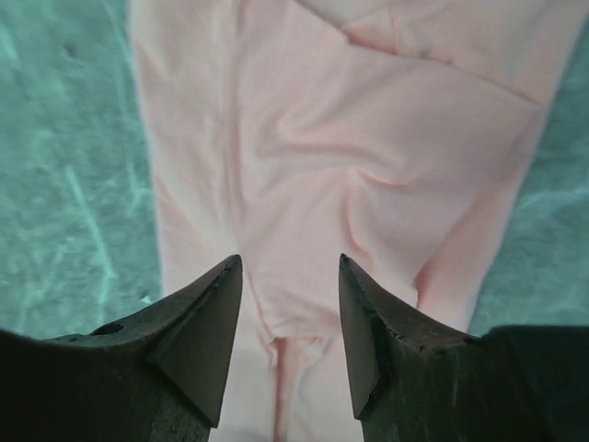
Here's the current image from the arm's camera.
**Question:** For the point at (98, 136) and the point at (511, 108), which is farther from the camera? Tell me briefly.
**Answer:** The point at (98, 136) is farther.

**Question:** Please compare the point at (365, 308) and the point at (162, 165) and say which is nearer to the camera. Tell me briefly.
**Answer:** The point at (365, 308), it seems.

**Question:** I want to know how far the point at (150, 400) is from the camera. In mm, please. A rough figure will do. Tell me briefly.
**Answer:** It's about 63mm away.

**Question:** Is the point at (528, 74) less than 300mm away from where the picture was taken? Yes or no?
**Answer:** Yes

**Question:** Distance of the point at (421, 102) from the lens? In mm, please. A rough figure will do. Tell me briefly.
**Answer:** About 200mm from the camera.

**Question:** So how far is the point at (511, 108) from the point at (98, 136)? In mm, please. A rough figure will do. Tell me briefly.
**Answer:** Estimated: 278mm.

